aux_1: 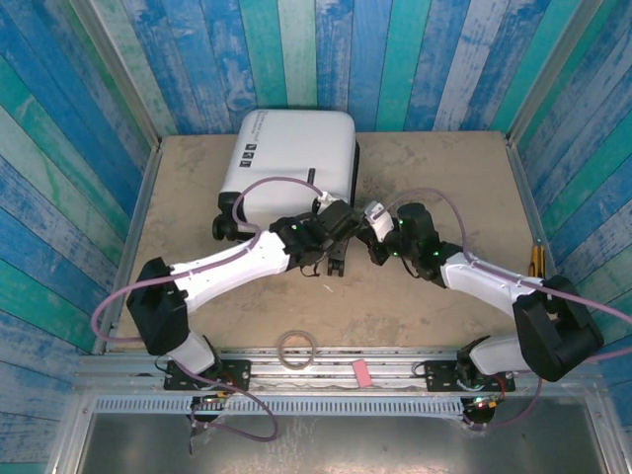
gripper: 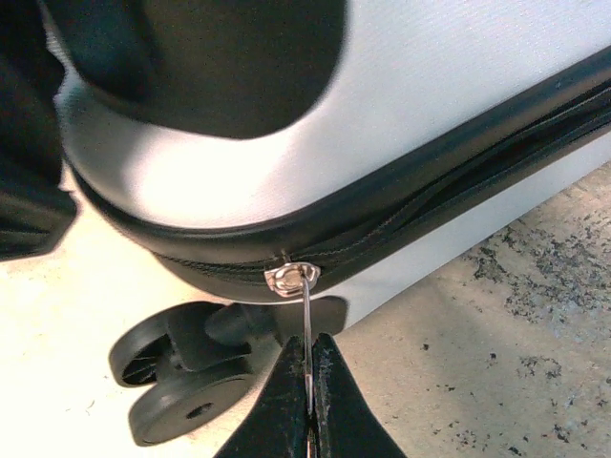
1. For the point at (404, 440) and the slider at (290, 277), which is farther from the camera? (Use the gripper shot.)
The point at (404, 440).
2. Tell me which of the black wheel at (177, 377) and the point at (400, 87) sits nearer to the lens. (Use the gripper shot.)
The point at (400, 87).
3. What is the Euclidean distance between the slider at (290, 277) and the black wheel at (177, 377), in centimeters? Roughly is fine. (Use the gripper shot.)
9 centimetres.
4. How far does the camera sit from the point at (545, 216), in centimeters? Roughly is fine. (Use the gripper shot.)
25 centimetres.
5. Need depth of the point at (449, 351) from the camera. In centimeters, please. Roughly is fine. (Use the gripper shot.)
21 centimetres.
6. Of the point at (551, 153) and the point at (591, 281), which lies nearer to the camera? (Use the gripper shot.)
The point at (551, 153).
